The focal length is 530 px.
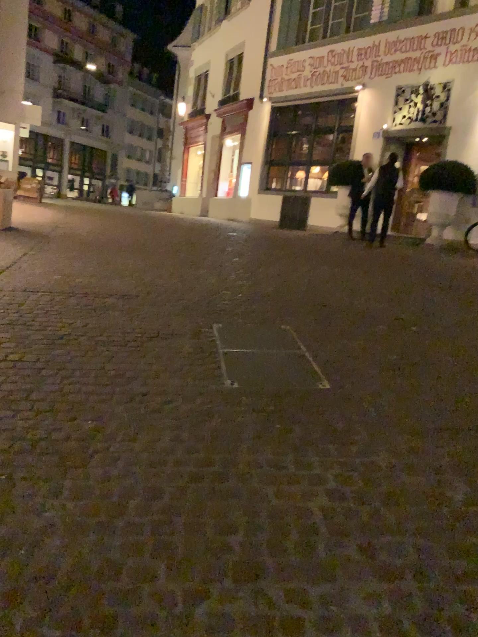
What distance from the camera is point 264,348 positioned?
3775mm

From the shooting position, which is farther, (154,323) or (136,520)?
(154,323)

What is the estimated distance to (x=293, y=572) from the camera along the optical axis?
5.65 feet

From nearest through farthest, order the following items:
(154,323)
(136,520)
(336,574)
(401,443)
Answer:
(336,574) < (136,520) < (401,443) < (154,323)

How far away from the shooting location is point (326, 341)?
403 centimetres

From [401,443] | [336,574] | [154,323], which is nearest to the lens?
[336,574]

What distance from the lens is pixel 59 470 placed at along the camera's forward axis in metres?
2.20

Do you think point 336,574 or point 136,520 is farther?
point 136,520

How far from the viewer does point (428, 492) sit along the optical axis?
2203 millimetres

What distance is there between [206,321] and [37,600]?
9.45 ft

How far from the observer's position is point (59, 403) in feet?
9.12

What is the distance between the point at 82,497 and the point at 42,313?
2505mm

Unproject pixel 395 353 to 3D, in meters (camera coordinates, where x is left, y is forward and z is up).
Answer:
(-1.14, 3.84, -0.30)

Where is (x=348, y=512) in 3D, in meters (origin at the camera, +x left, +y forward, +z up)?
(-0.43, 2.04, -0.78)

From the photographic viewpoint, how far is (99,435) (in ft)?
8.16

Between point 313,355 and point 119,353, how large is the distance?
1.33 m

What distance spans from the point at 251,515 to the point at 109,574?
22.3 inches

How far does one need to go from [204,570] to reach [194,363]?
1.78 metres

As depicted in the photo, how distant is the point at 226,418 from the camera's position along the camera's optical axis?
2.74 m

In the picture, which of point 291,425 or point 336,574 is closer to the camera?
point 336,574

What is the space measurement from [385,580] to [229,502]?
63 cm

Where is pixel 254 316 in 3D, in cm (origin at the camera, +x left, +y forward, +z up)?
(-14, 455, -4)

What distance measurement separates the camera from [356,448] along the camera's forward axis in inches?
99.3
